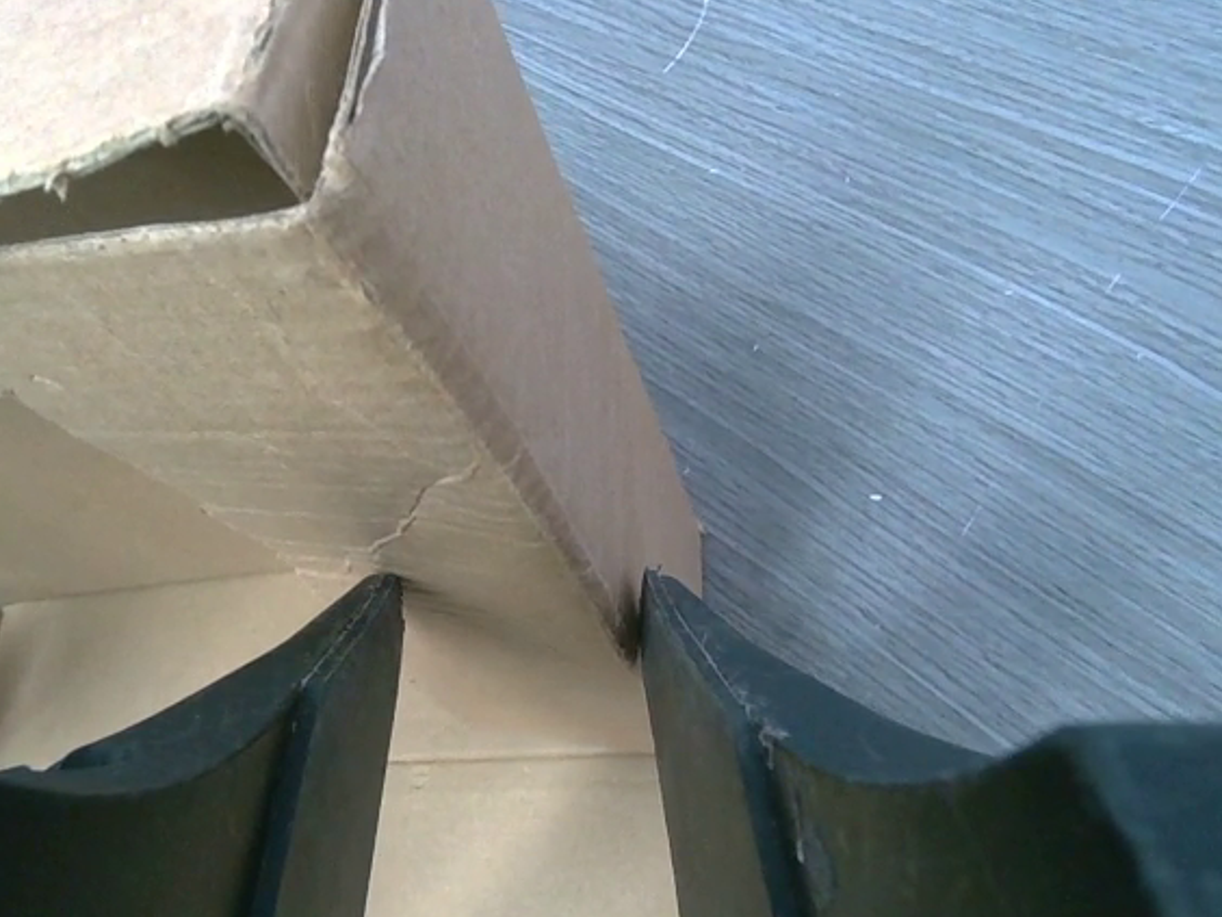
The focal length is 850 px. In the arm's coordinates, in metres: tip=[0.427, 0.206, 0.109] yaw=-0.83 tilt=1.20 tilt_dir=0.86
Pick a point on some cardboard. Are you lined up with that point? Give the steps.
Cardboard: at (230, 324)
Spot straight below the gripper: (513, 586)
Offset right in the image: about -0.004 m
Offset up in the image: about 0.012 m
Image right, in the arm's axes = (cos(yaw), sin(yaw)) = (cos(-0.83), sin(-0.83)) = (0.675, -0.738)
Image up, in the arm's axes = (-sin(yaw), cos(yaw)) = (0.738, 0.675)
Move = offset right * image right + offset up * image up = -0.004 * (0.675, -0.738) + 0.012 * (0.738, 0.675) = (0.006, 0.011) m
New position = tip + move = (0.427, 0.206) + (0.006, 0.011) = (0.433, 0.217) m
Distance to move = sqrt(0.006^2 + 0.011^2) = 0.013 m
Lined up (within 0.02 m)? 0.013 < 0.02, so yes
